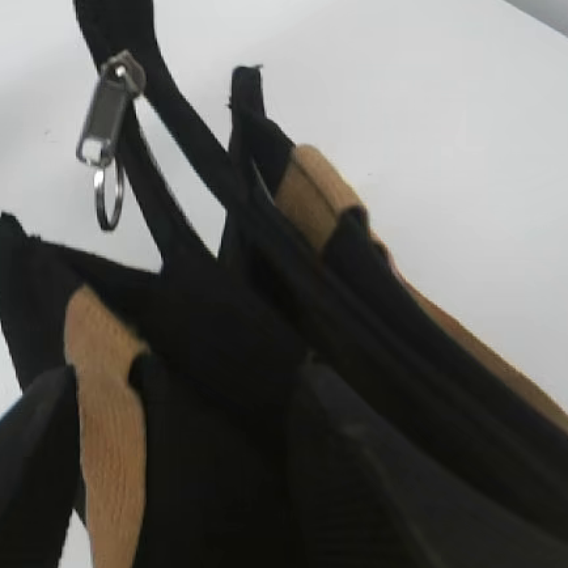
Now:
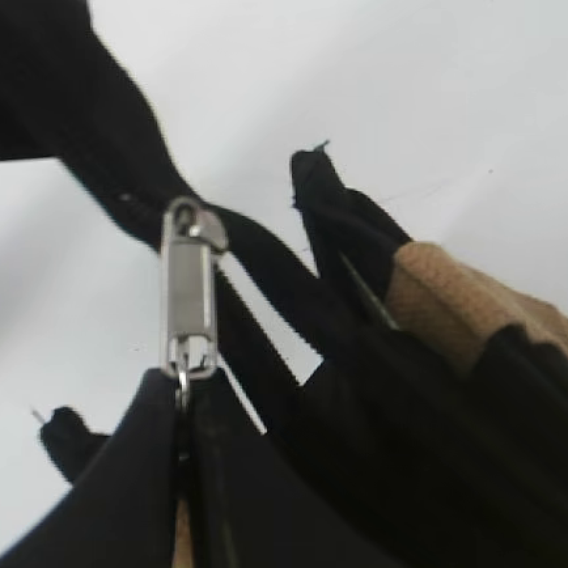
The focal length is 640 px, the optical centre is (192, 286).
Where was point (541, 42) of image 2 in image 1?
[431, 84]
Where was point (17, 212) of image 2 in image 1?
out of view
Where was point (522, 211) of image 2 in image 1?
[388, 208]
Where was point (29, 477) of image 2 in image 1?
out of view
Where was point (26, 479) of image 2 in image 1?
out of view
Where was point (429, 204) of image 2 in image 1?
hidden
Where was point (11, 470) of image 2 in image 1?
out of view
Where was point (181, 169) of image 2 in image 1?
hidden
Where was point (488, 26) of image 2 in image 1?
[396, 62]
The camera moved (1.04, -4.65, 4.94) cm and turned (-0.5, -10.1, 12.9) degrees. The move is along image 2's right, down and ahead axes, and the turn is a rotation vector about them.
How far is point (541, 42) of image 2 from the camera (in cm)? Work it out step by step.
Same point in image 1: (431, 84)
Lens distortion: small
With the camera's turn undone = (431, 84) rotated by (0.5, 10.1, -12.9) degrees = (512, -4)
Disparity in y = -4 - 42 = -46 px
Pixels from centre = -4 - 286 = -290 px
Depth = (focal length * move down - pixels from centre * move ahead) / disparity = (640 * (-4.65) - (-290) * 4.94) / (-46) = (-2976 - (-1432.6)) / (-46) = -1543.4 / (-46) = 33.6 cm
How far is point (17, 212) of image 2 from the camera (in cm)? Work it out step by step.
Same point in image 1: out of view, so can't triangulate
Estimated depth ≈ 43.2 cm
